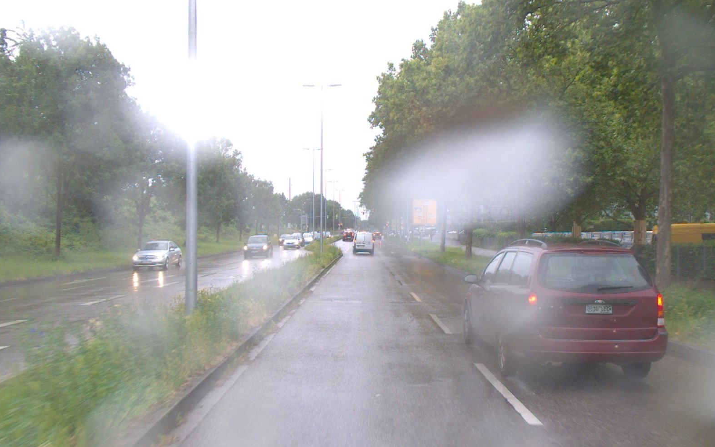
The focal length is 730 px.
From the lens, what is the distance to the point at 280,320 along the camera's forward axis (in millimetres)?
12992

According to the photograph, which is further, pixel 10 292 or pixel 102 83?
pixel 102 83

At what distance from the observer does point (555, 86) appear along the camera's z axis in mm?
27481

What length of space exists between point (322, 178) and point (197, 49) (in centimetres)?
3397

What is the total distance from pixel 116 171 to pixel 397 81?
694 inches

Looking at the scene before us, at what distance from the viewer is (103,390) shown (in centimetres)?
485

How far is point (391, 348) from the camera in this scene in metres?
10.1

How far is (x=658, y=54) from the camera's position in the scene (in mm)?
14788

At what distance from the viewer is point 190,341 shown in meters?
7.98

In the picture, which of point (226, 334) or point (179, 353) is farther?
point (226, 334)

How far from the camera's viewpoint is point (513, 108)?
26513mm

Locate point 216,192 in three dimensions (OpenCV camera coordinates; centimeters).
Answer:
(-1348, -278, 7062)

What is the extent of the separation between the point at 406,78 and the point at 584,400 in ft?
77.1

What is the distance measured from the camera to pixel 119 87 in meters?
39.6

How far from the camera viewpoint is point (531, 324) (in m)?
7.16

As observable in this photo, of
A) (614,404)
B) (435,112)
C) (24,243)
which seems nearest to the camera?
(614,404)

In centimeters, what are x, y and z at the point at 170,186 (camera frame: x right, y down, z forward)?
(-1391, -264, 5493)

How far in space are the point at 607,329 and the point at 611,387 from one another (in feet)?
2.08

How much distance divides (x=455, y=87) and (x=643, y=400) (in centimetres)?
2095

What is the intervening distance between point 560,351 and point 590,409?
570 millimetres

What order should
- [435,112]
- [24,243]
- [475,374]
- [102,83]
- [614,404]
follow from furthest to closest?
[24,243] → [102,83] → [435,112] → [475,374] → [614,404]

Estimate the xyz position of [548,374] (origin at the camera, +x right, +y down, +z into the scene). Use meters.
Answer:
(1.88, 1.42, 7.12)

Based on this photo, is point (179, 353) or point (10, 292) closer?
point (179, 353)
